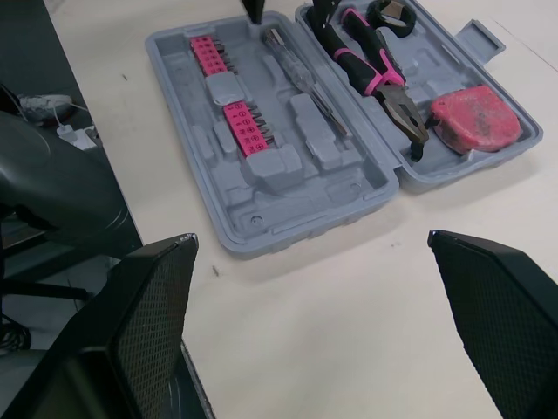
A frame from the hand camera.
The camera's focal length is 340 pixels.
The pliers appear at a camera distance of 265 mm.
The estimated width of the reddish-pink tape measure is 63 mm.
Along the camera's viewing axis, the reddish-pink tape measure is 252 mm out.
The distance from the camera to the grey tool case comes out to 222 mm.
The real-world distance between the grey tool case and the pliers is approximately 133 mm.
